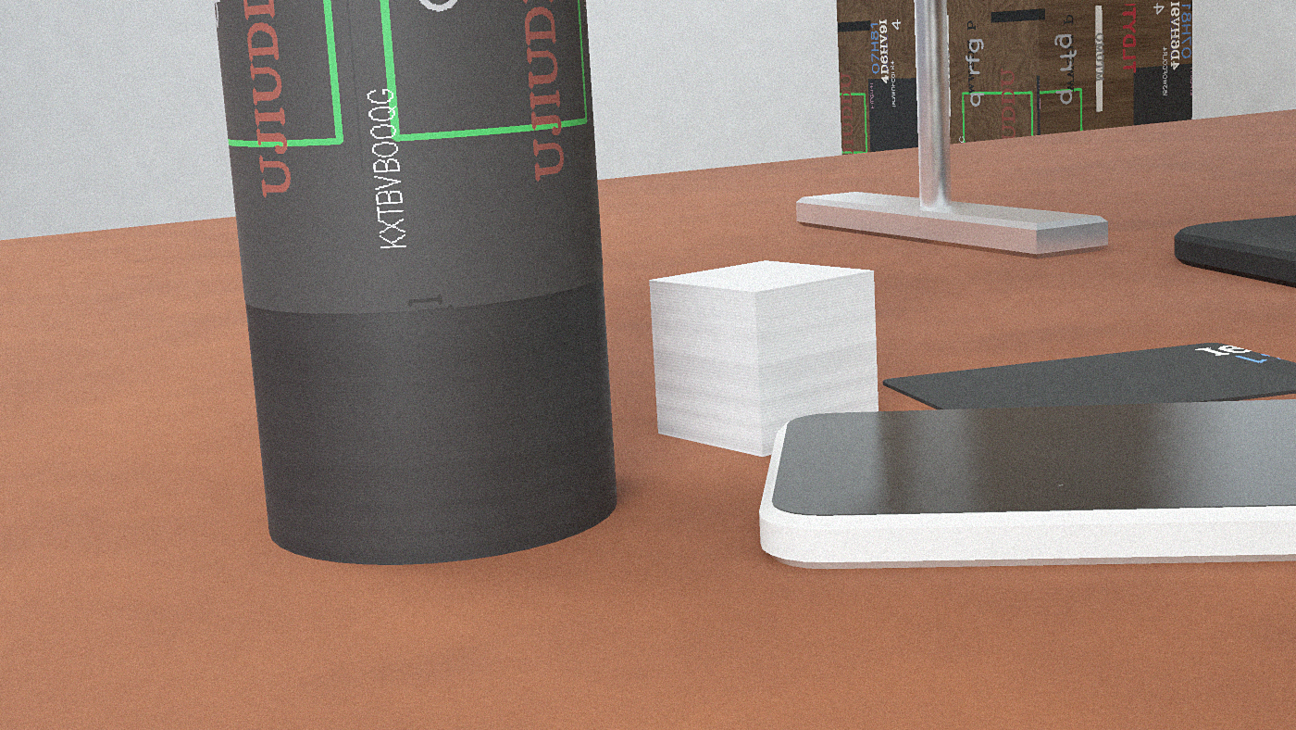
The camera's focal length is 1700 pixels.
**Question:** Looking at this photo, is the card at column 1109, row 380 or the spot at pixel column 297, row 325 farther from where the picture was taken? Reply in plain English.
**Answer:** The card at column 1109, row 380 is more distant.

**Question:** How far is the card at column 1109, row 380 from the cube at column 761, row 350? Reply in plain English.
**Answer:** Somewhere around 0.093 m.

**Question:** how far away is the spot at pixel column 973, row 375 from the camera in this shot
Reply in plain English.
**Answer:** Estimated at 0.380 m.

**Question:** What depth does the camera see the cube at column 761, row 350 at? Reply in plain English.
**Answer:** 0.318 m from the camera.

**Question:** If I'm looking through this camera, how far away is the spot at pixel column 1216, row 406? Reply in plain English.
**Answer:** About 0.304 m from the camera.

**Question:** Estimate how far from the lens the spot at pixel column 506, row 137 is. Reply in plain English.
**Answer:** Estimated at 0.259 m.

